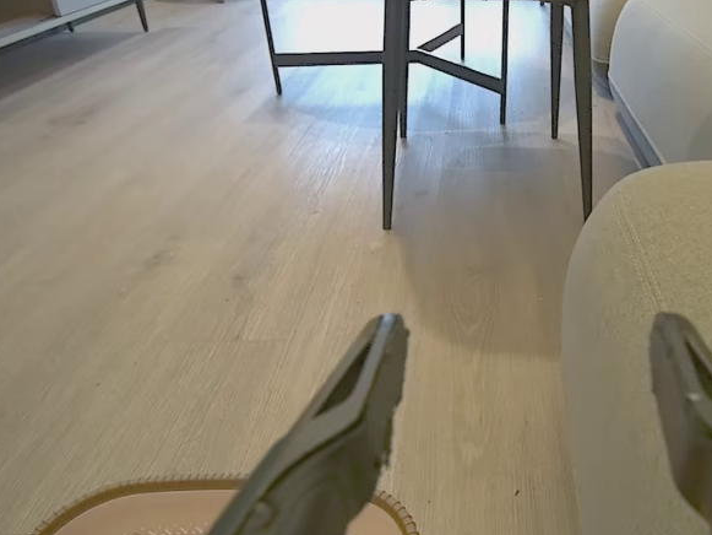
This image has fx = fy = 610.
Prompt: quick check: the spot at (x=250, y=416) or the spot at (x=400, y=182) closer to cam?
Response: the spot at (x=250, y=416)

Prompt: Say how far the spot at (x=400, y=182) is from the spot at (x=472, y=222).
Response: about 0.24 meters

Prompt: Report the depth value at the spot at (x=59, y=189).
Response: about 1.46 meters

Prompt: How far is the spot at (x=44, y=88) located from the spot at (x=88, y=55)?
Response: about 0.38 meters

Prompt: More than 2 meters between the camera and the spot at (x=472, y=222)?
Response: nope

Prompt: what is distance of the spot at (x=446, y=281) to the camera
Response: about 0.97 meters

